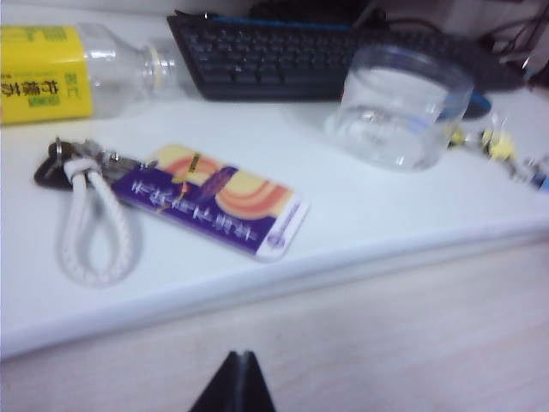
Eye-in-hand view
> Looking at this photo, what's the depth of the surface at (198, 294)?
20.0 cm
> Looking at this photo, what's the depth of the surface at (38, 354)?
21.2 cm
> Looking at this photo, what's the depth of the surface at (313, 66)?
40.4 cm
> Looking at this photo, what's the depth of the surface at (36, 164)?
24.5 cm
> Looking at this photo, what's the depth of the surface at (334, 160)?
31.4 cm
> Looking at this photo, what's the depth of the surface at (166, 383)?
21.4 cm
